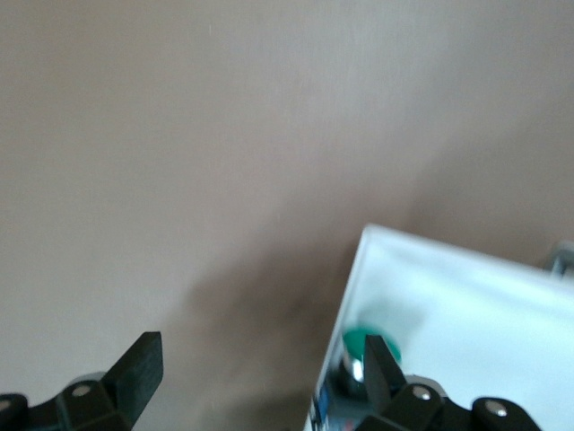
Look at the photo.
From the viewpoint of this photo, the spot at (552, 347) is 23 cm away.
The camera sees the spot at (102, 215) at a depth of 34 cm.
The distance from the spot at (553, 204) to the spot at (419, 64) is 15 cm.
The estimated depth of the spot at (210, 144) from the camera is 31 cm.
